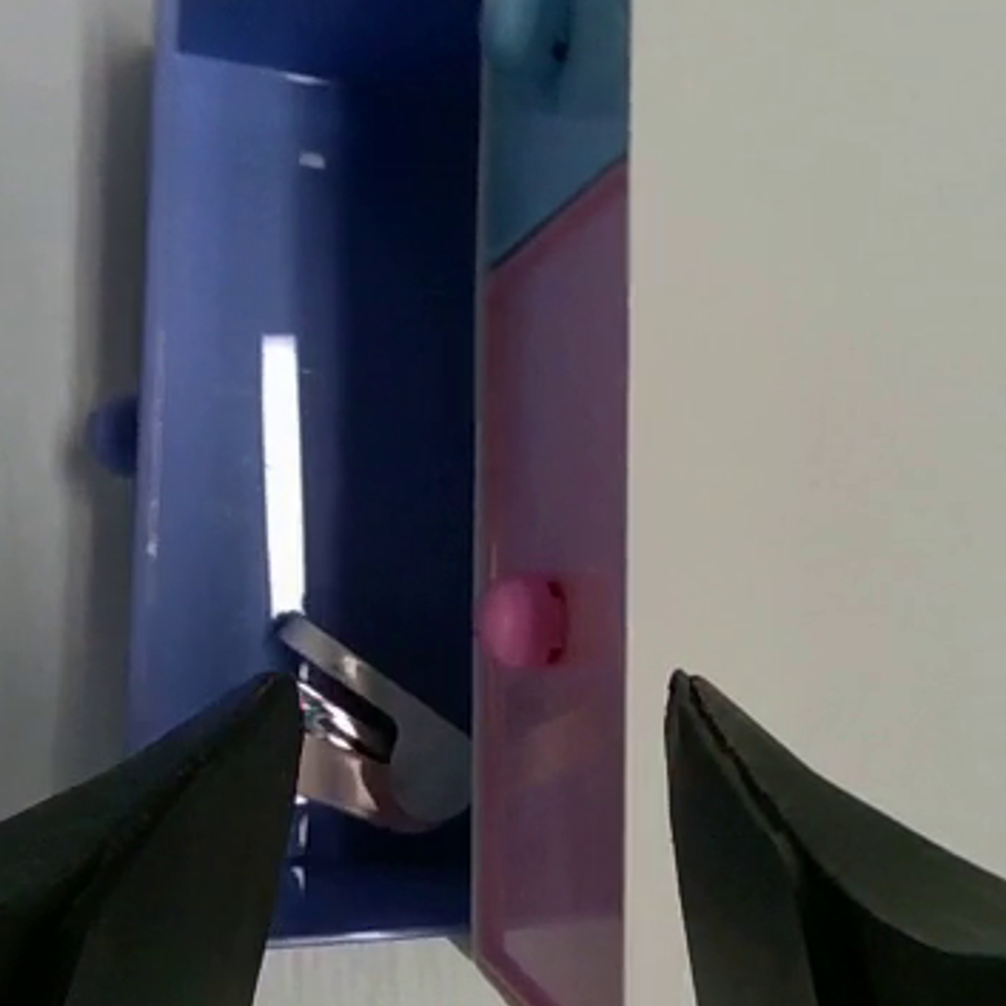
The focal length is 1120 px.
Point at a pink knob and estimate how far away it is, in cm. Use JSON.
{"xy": [522, 622], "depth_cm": 20.0}
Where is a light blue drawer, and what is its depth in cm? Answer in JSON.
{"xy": [559, 115], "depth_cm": 20.0}
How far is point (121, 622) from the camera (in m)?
0.296
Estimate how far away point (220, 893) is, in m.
0.112
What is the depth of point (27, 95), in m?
0.289
